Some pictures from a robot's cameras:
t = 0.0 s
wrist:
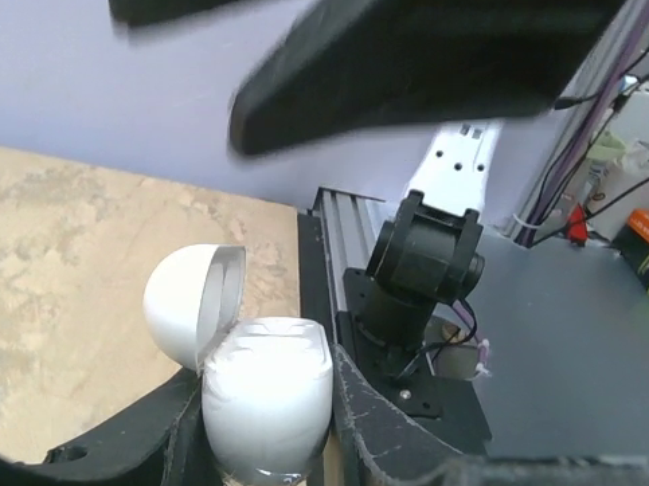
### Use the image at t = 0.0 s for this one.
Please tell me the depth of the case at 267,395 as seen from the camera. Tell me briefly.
It's 89 millimetres away.

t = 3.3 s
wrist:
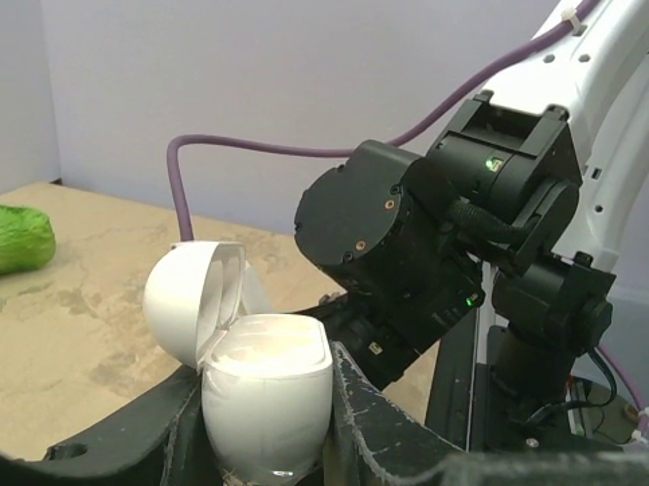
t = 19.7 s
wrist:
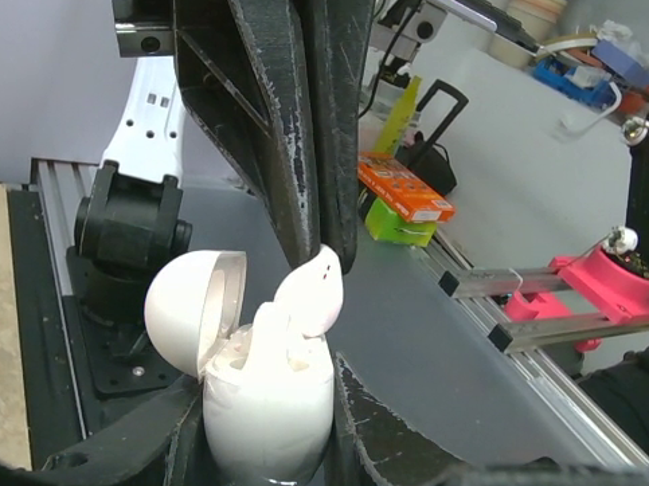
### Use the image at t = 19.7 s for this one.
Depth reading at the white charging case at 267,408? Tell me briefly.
Looks like 87 millimetres.

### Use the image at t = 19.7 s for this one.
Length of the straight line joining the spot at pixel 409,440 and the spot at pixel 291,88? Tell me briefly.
Around 82 millimetres, point to point.

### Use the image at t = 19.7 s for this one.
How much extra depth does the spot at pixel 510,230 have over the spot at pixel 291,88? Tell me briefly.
About 2325 millimetres.

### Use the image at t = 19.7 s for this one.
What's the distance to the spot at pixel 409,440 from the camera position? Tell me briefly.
Estimated at 80 millimetres.

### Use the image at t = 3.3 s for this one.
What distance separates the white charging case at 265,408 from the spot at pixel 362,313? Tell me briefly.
About 208 millimetres.

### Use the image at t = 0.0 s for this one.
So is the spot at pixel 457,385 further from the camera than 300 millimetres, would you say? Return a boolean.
True

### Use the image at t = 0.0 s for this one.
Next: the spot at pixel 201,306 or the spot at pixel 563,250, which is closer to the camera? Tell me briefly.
The spot at pixel 201,306 is in front.

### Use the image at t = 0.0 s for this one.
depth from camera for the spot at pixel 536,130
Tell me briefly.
717 millimetres or so.

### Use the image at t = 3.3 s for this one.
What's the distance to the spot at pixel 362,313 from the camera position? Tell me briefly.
The spot at pixel 362,313 sits about 290 millimetres away.

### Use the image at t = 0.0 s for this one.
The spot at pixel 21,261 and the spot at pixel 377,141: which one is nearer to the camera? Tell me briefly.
Looks like the spot at pixel 21,261.

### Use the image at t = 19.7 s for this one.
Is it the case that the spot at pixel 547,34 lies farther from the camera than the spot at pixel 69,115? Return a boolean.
True

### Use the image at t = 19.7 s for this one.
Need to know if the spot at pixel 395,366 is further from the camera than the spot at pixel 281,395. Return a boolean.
True

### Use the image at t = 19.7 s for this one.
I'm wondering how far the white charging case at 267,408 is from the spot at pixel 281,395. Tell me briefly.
Best guess: 3 millimetres.

